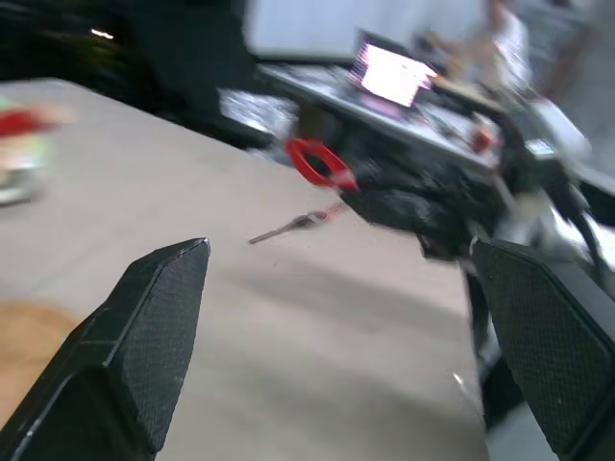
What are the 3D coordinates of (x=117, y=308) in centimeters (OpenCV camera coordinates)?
(-3.3, 1.3, 6.5)

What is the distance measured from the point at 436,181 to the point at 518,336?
8.57 inches

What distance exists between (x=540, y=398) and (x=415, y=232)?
0.219 m

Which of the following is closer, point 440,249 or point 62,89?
point 440,249

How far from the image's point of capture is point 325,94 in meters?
1.079

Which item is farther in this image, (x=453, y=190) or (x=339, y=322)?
(x=339, y=322)

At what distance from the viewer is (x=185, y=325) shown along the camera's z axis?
0.271 feet

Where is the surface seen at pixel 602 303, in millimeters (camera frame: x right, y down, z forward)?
(51, 12, 65)

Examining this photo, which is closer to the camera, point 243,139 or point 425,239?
point 425,239

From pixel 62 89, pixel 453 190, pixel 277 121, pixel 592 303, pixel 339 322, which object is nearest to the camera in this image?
pixel 592 303

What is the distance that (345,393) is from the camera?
0.296 m

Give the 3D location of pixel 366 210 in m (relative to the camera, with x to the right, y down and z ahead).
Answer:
(0.045, -0.016, 0.286)

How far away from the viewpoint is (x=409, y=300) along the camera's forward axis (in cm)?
42.6

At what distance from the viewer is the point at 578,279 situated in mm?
70

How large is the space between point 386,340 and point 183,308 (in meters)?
0.308

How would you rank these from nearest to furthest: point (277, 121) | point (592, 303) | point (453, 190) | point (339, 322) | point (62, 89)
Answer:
point (592, 303) < point (453, 190) < point (339, 322) < point (62, 89) < point (277, 121)

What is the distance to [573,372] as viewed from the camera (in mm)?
64

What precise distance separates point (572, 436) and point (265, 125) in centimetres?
116.4

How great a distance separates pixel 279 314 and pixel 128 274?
0.282m

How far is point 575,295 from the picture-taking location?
67mm

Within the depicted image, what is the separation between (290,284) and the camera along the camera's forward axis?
1.281ft

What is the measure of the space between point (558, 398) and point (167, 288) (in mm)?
76

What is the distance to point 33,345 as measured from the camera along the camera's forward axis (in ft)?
0.810
